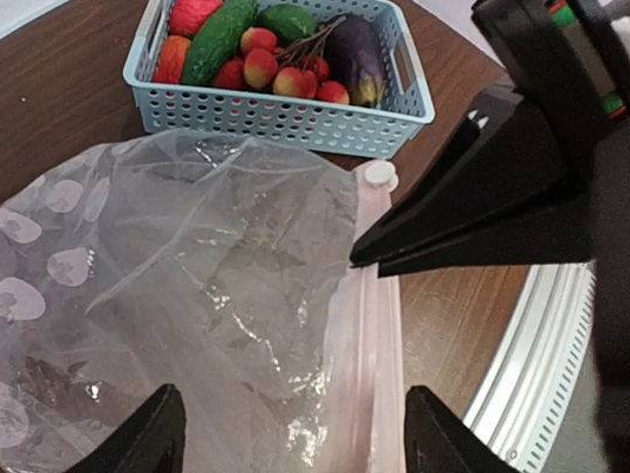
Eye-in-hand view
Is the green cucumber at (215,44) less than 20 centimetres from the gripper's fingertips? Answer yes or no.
No.

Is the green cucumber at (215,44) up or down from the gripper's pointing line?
Up.

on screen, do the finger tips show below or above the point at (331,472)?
Above.

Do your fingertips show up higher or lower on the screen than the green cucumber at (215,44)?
Lower.

